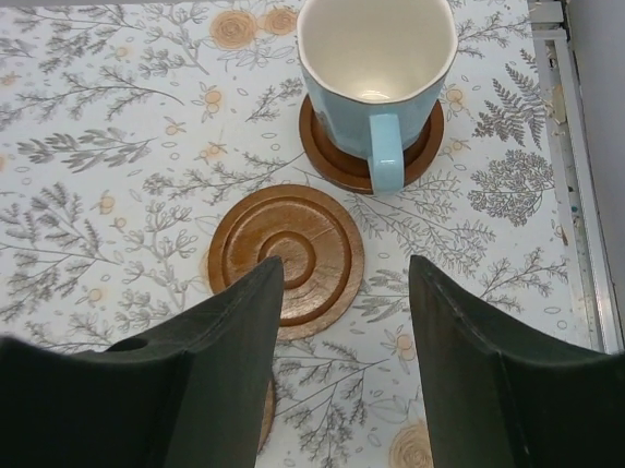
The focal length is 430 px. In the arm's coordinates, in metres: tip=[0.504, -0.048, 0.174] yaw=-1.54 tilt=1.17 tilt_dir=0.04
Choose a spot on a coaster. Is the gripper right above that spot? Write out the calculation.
Coaster: pixel (297, 223)
Spot straight below the gripper: (352, 303)
Gap right in the picture ≈ -0.039 m
Gap up in the picture ≈ 0.056 m
Picture right, in the arm's axes = (cos(yaw), sin(yaw)) = (cos(-1.54), sin(-1.54)) = (0.031, -1.000)
Picture up, in the arm's axes = (-sin(yaw), cos(yaw)) = (1.000, 0.031)
Move = gap right × picture right + gap up × picture up = -0.039 × (0.031, -1.000) + 0.056 × (1.000, 0.031) = (0.055, 0.041) m
New position = tip + move = (0.504, -0.048) + (0.055, 0.041) = (0.559, -0.007) m
Distance to move = √(0.055² + 0.041²) = 0.069 m
Lined up (within 0.02 m)? 0.069 ≥ 0.02, so no
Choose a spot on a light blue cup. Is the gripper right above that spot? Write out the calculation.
Light blue cup: pixel (376, 28)
Spot straight below the gripper: (352, 303)
Gap right in the picture ≈ 0.016 m
Gap up in the picture ≈ 0.147 m
Picture right, in the arm's axes = (cos(yaw), sin(yaw)) = (cos(-1.54), sin(-1.54)) = (0.031, -1.000)
Picture up, in the arm's axes = (-sin(yaw), cos(yaw)) = (1.000, 0.031)
Move = gap right × picture right + gap up × picture up = 0.016 × (0.031, -1.000) + 0.147 × (1.000, 0.031) = (0.147, -0.011) m
New position = tip + move = (0.504, -0.048) + (0.147, -0.011) = (0.651, -0.059) m
Distance to move = √(0.147² + (-0.011)²) = 0.147 m
Lined up (within 0.02 m)? 0.147 ≥ 0.02, so no
